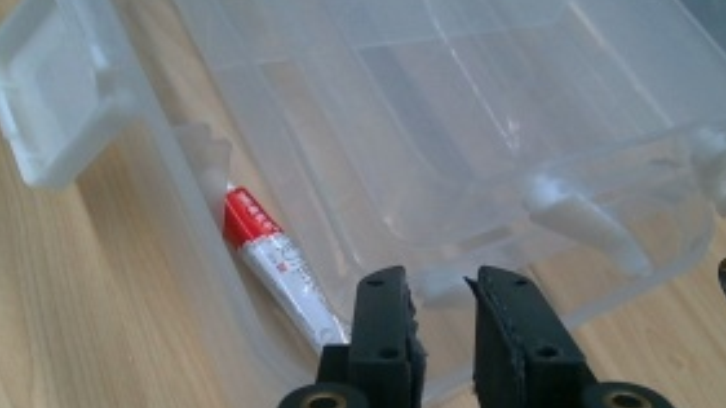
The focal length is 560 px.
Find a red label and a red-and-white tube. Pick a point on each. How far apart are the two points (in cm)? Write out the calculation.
Red label: pixel (246, 223), depth ≈ 24.7 cm
Red-and-white tube: pixel (267, 249), depth ≈ 24.3 cm
Gap in the image plane ≈ 1.5 cm
Depth gap = 24.7 - 24.3 = 0.4 cm
Straight-line distance = √(gap in the image plane² + depth gap²) = √(1.5² + 0.4²) = 1.6 cm
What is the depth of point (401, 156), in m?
0.301
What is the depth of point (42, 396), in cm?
20.7
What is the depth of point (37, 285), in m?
0.226
